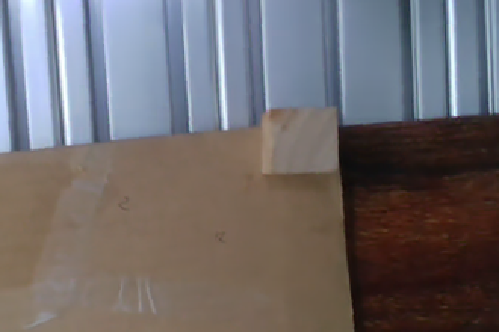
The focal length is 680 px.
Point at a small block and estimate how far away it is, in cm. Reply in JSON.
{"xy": [298, 133], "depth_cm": 30.7}
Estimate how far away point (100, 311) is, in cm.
33.1
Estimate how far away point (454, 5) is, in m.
0.349
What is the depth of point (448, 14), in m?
0.349
